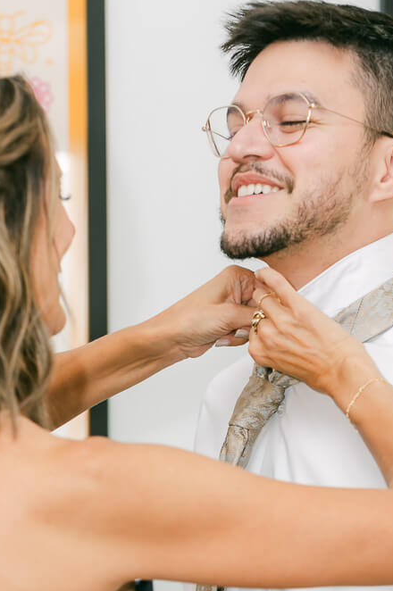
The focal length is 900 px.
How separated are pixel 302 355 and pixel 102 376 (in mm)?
480

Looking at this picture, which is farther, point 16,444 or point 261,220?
point 261,220

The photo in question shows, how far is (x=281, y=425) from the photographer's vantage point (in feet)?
3.78

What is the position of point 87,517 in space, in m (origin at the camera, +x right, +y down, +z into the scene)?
(-0.09, 0.19, 0.77)

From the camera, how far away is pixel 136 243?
1758 millimetres

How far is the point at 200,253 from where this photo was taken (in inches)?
69.8

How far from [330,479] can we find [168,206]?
2.69 ft

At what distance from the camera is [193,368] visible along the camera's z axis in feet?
5.86

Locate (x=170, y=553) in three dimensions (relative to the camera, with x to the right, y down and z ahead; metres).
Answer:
(-0.02, 0.22, 0.77)

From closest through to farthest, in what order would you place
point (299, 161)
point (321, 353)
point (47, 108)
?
point (321, 353)
point (299, 161)
point (47, 108)

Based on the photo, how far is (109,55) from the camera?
5.68 ft

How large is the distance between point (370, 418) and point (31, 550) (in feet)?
1.14

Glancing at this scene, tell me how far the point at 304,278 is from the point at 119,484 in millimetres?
589

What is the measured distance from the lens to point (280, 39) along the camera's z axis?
4.26 ft

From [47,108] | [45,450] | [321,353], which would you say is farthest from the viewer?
[47,108]

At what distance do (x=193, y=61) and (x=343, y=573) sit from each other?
1.20 meters

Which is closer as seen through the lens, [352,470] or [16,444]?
[16,444]

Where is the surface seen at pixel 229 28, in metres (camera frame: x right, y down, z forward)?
(0.05, -0.42, 1.43)

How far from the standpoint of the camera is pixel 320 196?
1.20 m

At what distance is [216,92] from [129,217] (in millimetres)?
295

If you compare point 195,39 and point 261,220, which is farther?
point 195,39

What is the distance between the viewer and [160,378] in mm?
1780

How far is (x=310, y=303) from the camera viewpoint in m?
1.02
